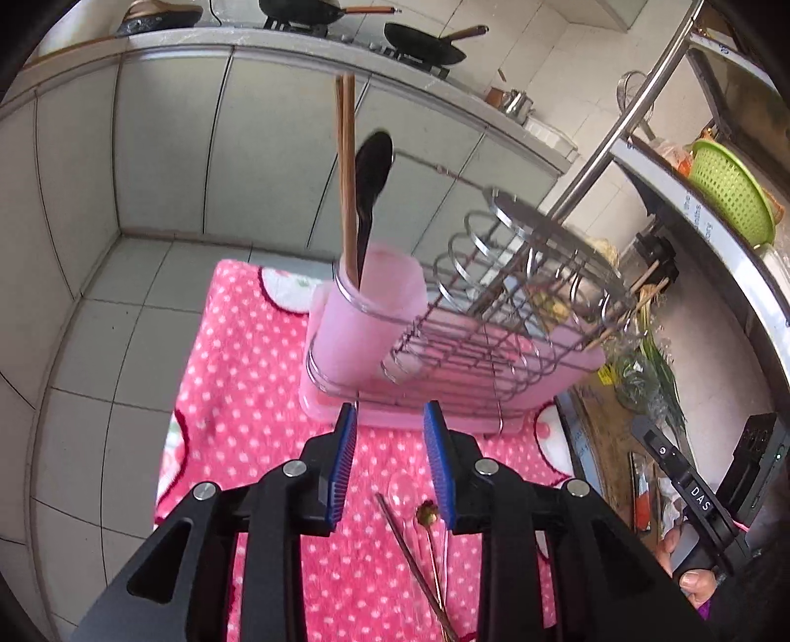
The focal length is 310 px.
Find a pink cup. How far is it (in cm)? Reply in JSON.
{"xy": [352, 341], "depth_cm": 20.6}
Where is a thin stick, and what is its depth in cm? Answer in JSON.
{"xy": [410, 560], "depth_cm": 23.0}
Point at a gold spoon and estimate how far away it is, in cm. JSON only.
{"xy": [426, 515], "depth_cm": 26.3}
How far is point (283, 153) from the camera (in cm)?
75.0
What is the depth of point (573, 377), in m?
0.263
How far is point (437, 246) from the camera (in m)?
1.172
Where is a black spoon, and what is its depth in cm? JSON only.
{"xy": [374, 157], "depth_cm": 15.6}
